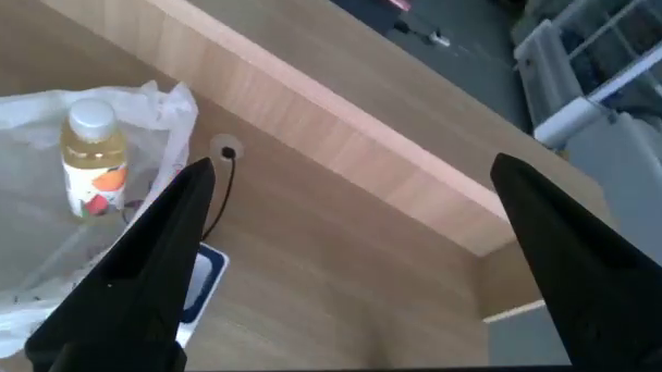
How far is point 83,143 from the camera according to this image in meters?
0.334

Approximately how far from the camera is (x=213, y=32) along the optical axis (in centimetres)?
34.6

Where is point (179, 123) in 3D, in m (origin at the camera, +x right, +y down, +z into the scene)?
(-0.195, -0.080, 0.444)

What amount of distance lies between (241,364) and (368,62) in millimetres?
404

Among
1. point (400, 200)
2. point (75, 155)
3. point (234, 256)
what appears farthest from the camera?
point (400, 200)

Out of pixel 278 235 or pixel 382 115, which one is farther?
pixel 278 235

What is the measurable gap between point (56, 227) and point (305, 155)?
14.71 inches

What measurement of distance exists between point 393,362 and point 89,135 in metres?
0.496

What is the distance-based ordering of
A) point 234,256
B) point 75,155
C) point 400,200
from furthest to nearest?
point 400,200 → point 234,256 → point 75,155

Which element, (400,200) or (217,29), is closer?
(217,29)

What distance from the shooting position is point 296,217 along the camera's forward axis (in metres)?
0.567

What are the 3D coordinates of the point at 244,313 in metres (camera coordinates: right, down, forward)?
(-0.115, 0.169, 0.461)

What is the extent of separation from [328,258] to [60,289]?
13.42 inches

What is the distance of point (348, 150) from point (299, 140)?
0.285 feet

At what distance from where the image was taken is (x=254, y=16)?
0.368 meters

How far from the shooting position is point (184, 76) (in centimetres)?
57.8

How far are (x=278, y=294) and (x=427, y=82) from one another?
0.354 meters

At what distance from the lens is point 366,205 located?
641mm

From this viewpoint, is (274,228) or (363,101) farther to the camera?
(274,228)

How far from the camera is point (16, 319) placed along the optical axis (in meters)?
0.312

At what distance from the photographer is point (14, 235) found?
38.1cm

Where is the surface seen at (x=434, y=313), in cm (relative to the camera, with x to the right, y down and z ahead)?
(17.6, 21.7, 60.2)

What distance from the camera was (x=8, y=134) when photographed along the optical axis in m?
0.378
